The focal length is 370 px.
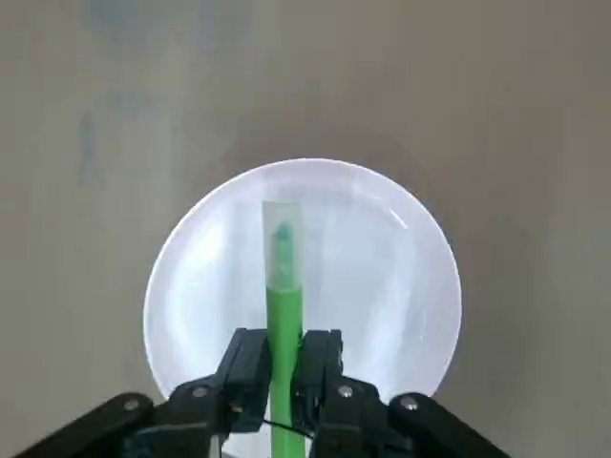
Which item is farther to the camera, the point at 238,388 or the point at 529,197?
the point at 529,197

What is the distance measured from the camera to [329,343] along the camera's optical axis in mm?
133

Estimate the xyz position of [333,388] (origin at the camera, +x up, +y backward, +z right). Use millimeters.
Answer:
(-43, -102, 7)

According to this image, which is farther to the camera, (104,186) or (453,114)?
(453,114)

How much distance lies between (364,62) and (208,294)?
0.163 m

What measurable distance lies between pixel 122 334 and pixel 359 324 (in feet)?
0.466

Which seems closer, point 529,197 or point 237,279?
point 237,279

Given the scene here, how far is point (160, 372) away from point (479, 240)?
0.210m

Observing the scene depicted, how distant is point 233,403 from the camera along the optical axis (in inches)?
4.31

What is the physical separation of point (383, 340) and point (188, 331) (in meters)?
0.119

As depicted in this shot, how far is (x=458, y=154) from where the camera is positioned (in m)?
0.231

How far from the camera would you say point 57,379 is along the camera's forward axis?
0.214 metres

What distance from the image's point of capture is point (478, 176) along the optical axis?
23.4cm

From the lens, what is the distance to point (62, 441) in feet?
0.263

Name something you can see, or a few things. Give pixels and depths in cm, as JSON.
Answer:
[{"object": "green marker", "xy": [283, 297], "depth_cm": 12.9}]

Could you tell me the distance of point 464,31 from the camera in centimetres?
22.1

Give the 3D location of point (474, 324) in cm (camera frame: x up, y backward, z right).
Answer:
(-6.2, -24.7, 11.2)

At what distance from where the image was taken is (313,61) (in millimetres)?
212
